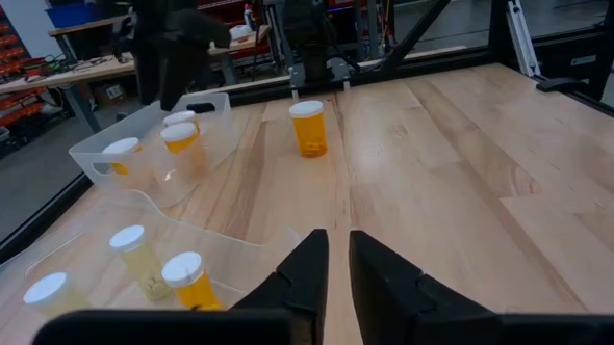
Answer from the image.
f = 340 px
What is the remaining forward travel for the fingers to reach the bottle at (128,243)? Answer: 0.131 m.
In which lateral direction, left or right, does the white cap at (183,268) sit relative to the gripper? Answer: Left.
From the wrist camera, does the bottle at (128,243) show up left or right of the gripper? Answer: Left.
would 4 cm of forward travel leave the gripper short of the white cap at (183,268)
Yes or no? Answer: Yes.
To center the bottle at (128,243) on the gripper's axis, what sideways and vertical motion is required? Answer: 0.152 m to the left, 0.071 m down.
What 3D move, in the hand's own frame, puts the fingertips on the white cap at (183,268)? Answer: 0.095 m to the left, 0.068 m down, 0.094 m forward.
